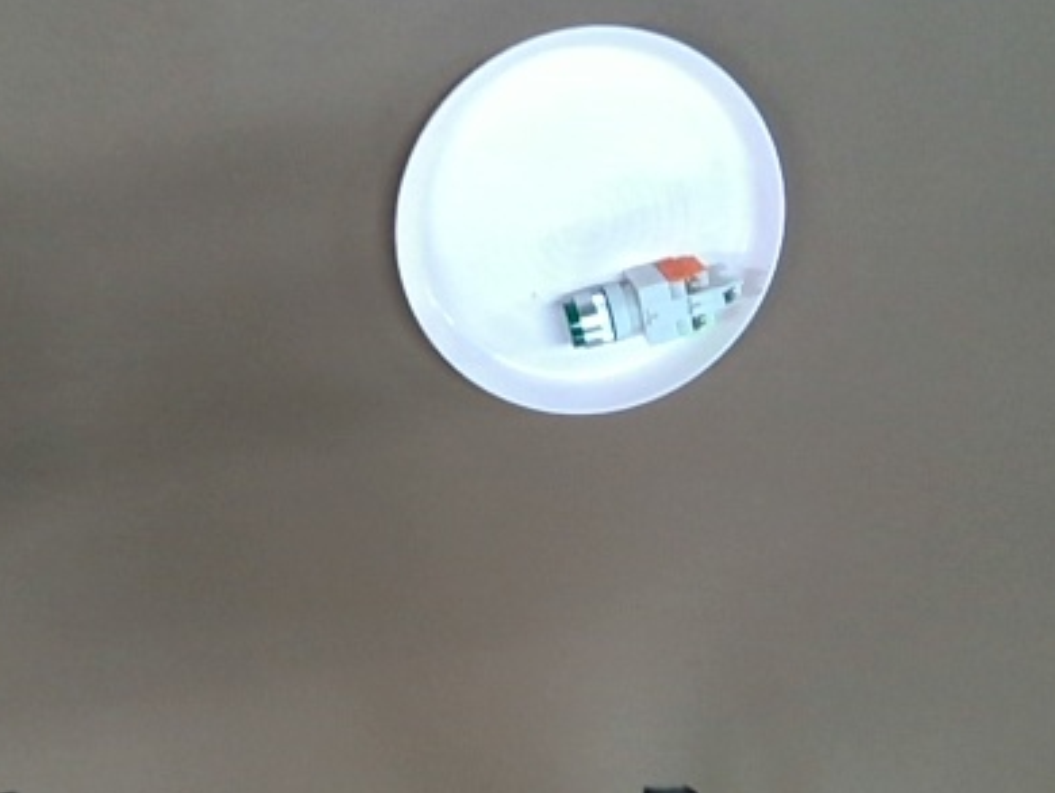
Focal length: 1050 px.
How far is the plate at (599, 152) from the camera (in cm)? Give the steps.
Physical size ≈ 18.7 cm
Edge pixels: (396, 220), (783, 220)
Size in the image = 783 − 396 = 387 px
Distance = focal length × physical size ÷ size in the image = 1050 × 18.7 ÷ 387 = 50.7 cm
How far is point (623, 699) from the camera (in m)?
0.619
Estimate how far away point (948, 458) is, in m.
0.561
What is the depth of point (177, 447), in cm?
55.5
